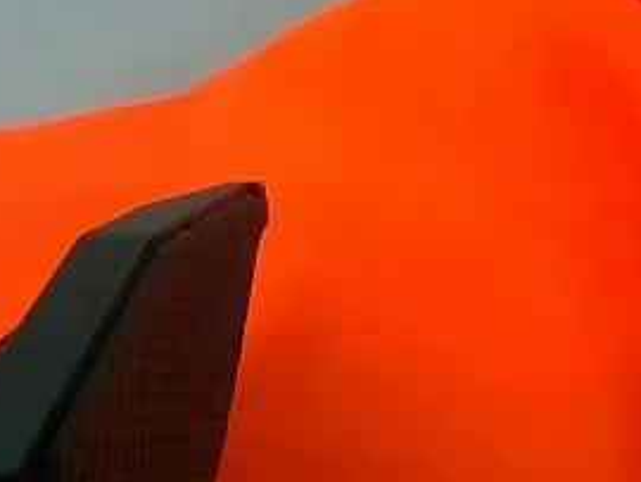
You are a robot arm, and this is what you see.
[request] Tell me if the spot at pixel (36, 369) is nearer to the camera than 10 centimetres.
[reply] Yes.
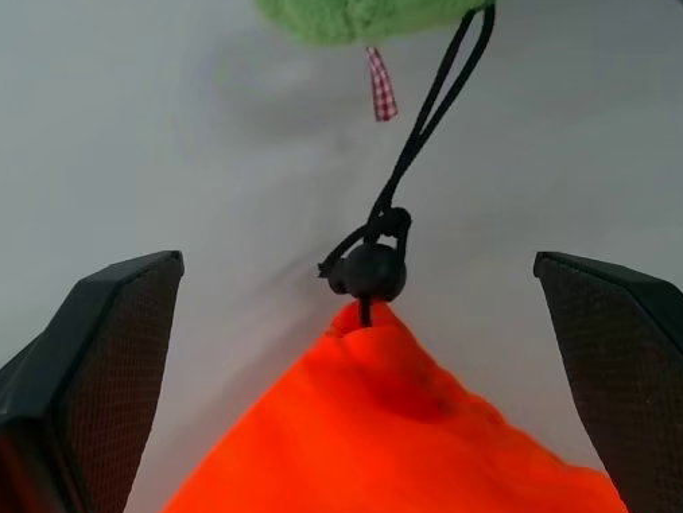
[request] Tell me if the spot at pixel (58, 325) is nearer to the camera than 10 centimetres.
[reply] Yes.
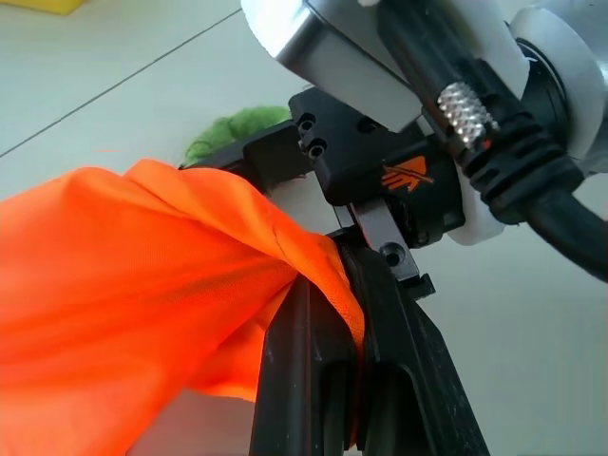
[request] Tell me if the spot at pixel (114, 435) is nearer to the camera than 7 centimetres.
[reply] No.
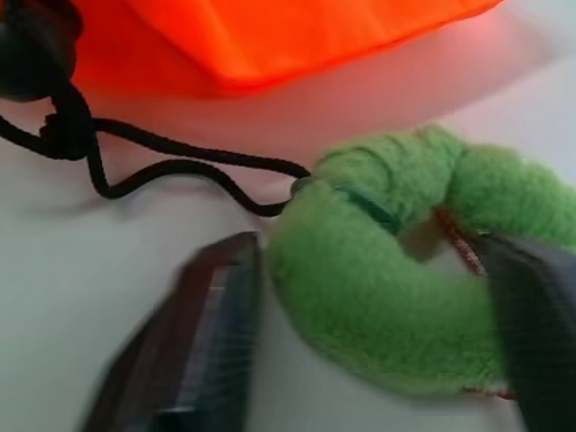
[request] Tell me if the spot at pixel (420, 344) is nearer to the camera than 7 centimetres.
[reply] No.
